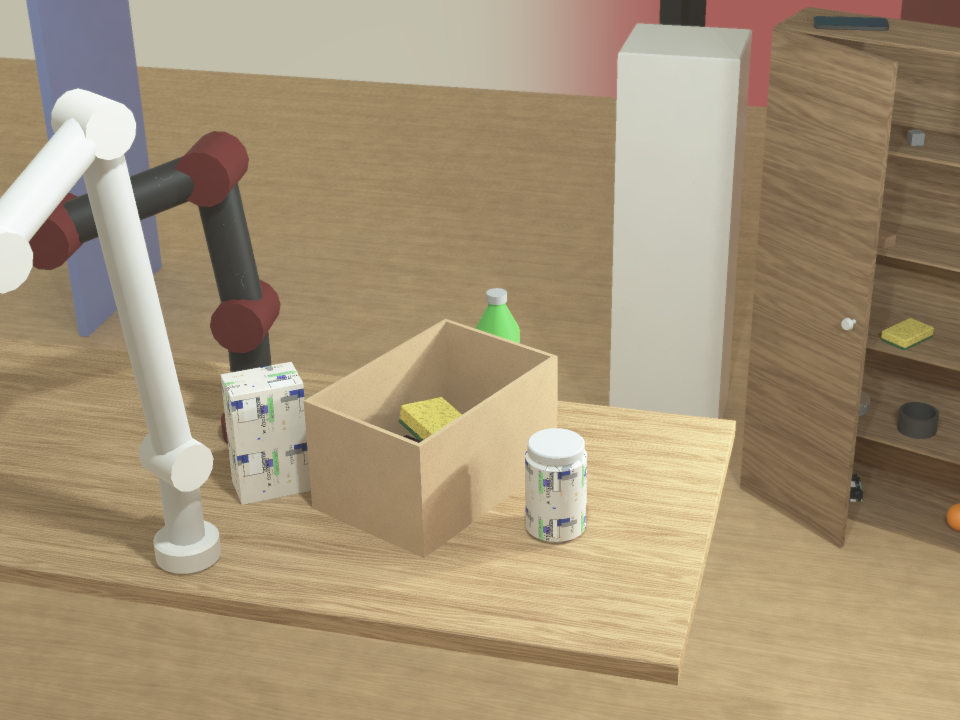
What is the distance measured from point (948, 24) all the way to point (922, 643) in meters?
3.862

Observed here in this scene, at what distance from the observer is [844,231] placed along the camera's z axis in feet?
10.952

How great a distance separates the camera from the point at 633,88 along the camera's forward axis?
12.119 feet

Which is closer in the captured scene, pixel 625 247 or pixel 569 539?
pixel 569 539

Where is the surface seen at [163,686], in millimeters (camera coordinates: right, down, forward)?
(-666, 687, 3256)

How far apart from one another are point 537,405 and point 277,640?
1.456 metres

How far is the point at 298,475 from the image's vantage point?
2.150 m

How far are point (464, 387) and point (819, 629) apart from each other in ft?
4.762

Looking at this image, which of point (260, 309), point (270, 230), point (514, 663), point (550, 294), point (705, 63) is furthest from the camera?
point (270, 230)

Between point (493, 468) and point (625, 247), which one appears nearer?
point (493, 468)

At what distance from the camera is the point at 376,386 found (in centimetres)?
215.9

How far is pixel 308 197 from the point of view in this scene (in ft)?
18.591

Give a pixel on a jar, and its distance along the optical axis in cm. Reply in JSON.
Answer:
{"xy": [555, 485], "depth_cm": 199.7}

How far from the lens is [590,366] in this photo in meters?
4.474

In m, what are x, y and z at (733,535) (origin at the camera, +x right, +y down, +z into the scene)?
(0.608, 0.421, 3.707)

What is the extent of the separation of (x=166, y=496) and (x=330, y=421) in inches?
9.13

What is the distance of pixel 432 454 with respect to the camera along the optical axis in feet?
6.459

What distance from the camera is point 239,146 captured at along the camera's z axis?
2128 millimetres
